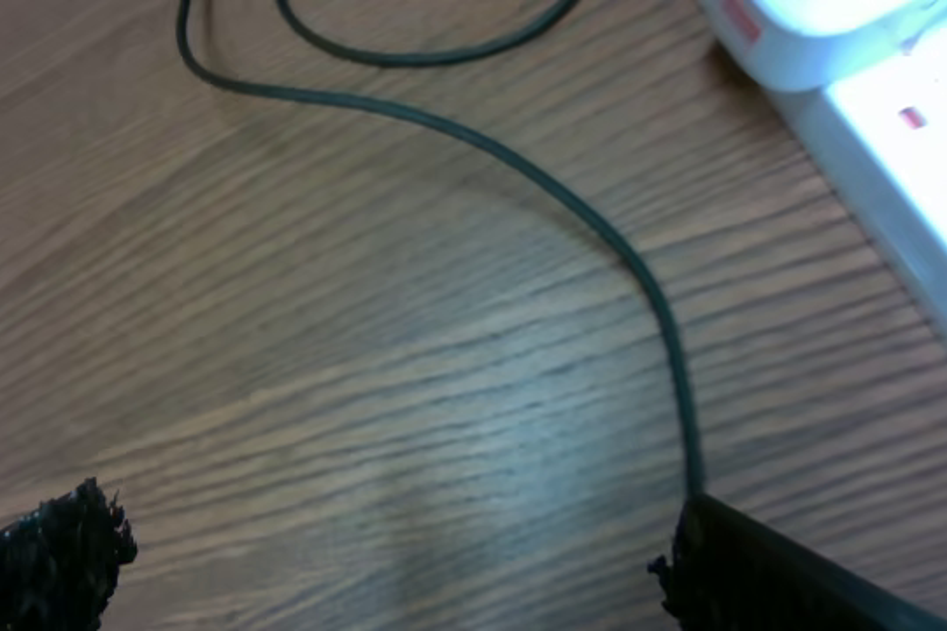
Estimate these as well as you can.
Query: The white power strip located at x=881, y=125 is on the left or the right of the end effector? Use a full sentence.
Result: Aligning the TCP with the white power strip located at x=881, y=125 requires a shift to the right.
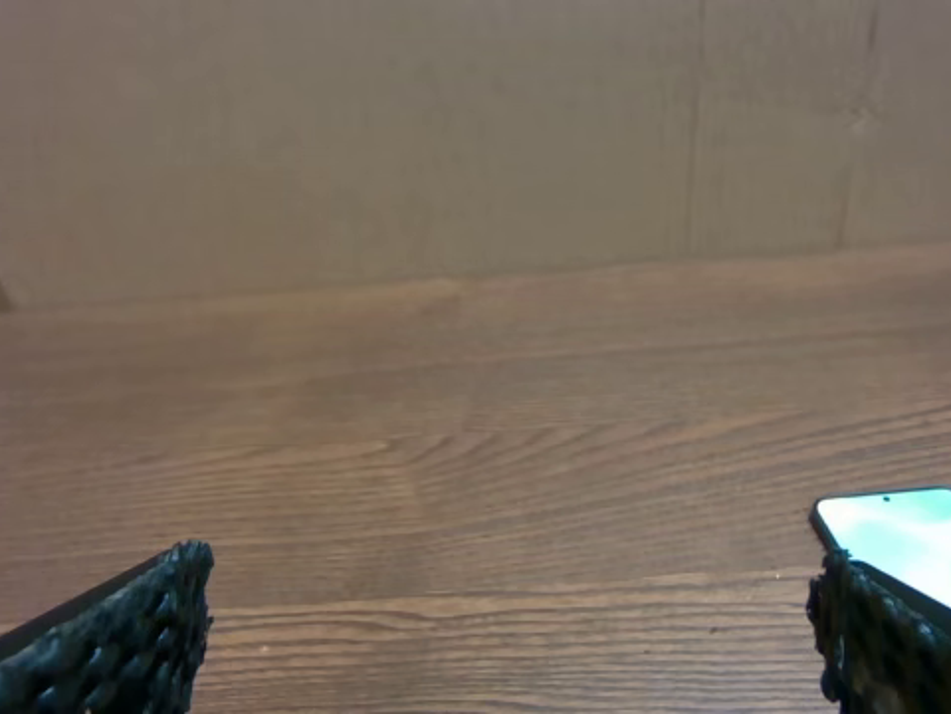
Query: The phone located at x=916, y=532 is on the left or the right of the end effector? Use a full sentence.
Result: Aligning the TCP with the phone located at x=916, y=532 requires a shift to the right.
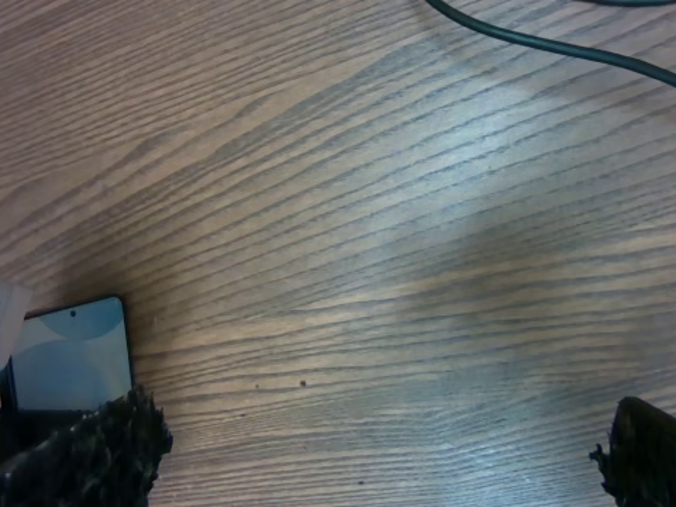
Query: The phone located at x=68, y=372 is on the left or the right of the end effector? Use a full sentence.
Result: Aligning the TCP with the phone located at x=68, y=372 requires a shift to the left.
